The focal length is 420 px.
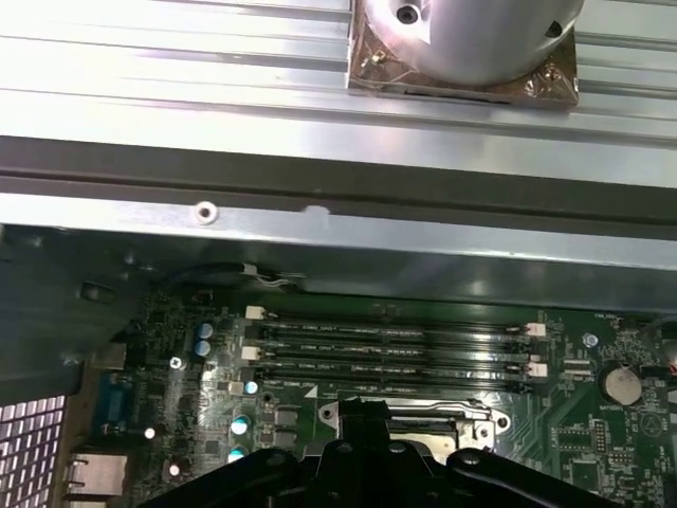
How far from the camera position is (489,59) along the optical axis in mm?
261

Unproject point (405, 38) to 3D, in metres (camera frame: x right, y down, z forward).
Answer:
(0.044, -0.145, 0.272)

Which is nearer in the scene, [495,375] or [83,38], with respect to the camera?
[495,375]

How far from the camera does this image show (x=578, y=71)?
0.974 feet

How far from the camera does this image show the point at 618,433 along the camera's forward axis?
230 millimetres

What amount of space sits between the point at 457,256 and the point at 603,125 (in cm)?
27.1

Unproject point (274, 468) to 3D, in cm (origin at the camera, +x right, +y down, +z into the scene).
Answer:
(-1.6, 5.3, 10.6)

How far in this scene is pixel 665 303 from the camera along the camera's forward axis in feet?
0.688

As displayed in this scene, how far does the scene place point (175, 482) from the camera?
21.3 cm

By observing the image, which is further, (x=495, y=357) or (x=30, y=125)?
(x=30, y=125)

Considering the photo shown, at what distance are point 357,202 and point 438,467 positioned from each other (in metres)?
0.074

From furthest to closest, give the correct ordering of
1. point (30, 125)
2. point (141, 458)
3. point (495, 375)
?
point (30, 125) → point (495, 375) → point (141, 458)

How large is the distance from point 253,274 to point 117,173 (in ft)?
0.374

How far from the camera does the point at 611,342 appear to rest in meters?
0.240

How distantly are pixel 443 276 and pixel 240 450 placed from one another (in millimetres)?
136

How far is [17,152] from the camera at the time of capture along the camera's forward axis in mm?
88

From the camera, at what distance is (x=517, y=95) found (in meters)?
0.282
